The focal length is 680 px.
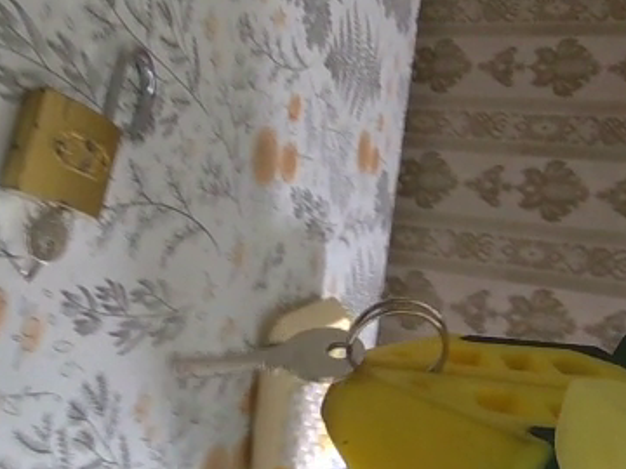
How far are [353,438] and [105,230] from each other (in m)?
0.193

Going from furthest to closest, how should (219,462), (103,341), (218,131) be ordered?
1. (219,462)
2. (218,131)
3. (103,341)

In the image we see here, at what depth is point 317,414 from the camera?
521 mm

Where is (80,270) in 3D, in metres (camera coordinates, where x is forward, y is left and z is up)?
(0.283, 0.099, -0.015)

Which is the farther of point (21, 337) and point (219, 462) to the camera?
point (219, 462)

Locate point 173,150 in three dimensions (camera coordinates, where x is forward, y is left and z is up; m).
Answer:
(0.338, 0.071, 0.043)

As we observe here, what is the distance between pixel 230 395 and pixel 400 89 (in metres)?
0.429

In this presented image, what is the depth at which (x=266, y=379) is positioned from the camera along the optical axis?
0.465 m

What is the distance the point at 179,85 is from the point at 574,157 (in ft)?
1.825

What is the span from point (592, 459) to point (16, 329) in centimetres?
21.7

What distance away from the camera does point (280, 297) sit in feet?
1.632

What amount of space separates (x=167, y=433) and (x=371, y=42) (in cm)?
40.5

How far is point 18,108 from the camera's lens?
23.6 centimetres

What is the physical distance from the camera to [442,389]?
133mm

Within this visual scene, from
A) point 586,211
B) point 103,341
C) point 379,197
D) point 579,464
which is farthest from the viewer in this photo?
point 586,211

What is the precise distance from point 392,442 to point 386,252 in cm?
64.1

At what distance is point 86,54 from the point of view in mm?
267

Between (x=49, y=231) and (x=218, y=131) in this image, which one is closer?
(x=49, y=231)

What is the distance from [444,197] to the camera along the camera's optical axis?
80.7cm

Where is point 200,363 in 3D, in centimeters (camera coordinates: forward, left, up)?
(38.8, 6.4, -7.3)

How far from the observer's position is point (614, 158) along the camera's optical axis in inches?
29.68

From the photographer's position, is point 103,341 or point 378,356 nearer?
point 378,356

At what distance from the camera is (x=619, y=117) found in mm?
757
